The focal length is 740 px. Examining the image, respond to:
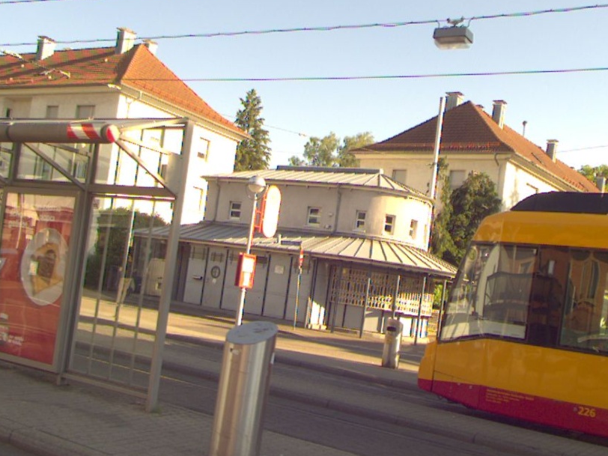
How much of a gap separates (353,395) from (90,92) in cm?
3389

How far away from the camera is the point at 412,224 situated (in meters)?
28.9

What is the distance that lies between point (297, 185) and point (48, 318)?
876 inches

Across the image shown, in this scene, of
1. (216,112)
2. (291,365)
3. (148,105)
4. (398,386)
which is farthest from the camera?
(216,112)

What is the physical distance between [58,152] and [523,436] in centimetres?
633

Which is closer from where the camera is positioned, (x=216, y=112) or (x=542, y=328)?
(x=542, y=328)

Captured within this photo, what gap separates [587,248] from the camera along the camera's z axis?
31.0ft

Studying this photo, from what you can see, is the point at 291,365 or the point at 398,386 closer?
the point at 398,386

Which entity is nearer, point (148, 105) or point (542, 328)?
point (542, 328)

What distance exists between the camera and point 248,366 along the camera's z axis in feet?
17.2

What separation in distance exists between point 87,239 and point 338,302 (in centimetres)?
2007

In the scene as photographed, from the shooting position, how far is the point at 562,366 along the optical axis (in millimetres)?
9400

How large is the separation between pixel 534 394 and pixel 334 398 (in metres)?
2.64

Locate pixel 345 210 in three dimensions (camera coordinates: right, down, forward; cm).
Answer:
(162, -63, 2862)

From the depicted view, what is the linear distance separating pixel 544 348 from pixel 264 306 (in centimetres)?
1877

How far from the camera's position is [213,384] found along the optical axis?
10294mm

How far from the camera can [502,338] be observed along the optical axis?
32.8ft

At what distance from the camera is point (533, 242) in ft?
32.8

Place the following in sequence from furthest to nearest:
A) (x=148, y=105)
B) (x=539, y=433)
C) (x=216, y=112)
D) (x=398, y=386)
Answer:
(x=216, y=112)
(x=148, y=105)
(x=398, y=386)
(x=539, y=433)

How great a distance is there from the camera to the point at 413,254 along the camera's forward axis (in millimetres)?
27414

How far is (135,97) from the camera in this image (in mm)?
40261

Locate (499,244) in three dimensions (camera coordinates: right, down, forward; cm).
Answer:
(277, 23, 1037)

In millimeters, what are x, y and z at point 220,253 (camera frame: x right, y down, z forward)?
(-3263, 982, 29256)
